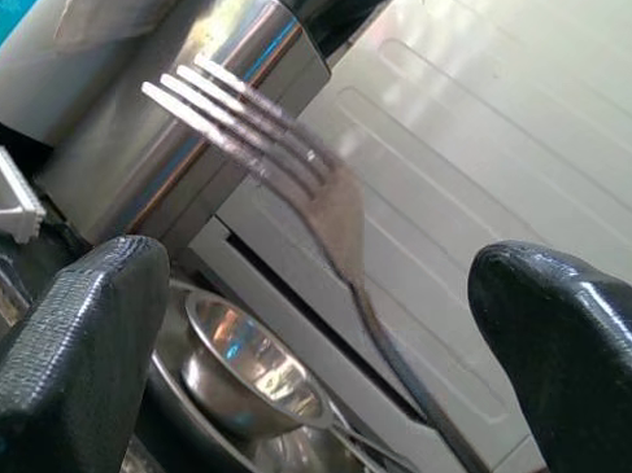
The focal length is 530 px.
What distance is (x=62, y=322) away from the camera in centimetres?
6.3

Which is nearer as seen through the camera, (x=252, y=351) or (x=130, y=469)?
(x=130, y=469)

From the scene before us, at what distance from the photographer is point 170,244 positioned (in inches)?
16.13

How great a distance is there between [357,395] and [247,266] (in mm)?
206

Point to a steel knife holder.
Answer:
(155, 139)

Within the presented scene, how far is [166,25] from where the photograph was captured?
1.259ft

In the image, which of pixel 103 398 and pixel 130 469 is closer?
pixel 103 398

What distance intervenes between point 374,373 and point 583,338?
1.844 ft

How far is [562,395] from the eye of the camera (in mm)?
77

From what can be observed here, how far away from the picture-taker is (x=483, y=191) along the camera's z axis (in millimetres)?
624

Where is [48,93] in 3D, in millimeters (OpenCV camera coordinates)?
(-208, -111, 383)

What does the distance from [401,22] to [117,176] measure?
456 mm

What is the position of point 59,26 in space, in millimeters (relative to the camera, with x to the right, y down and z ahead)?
(-182, -148, 347)

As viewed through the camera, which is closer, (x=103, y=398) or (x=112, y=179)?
(x=103, y=398)

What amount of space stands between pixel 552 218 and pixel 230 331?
0.42 meters

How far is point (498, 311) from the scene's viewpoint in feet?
0.31

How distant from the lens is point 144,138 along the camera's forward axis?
368 mm

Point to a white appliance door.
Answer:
(515, 86)

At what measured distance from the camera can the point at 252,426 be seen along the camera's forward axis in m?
0.31
